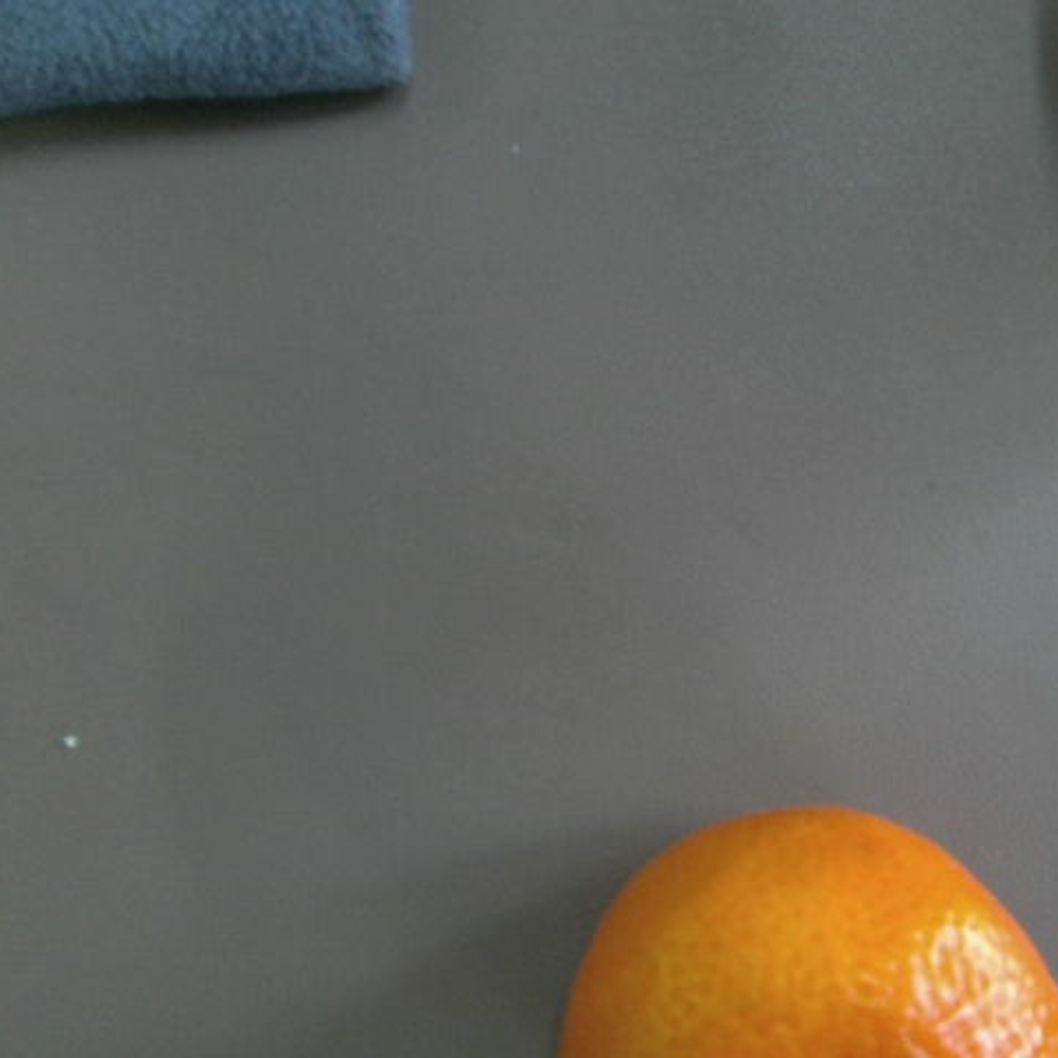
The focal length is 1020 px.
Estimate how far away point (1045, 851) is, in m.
0.18
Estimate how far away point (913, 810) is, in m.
0.18
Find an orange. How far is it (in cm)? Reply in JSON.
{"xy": [814, 946], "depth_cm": 12.5}
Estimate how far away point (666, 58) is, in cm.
19.0
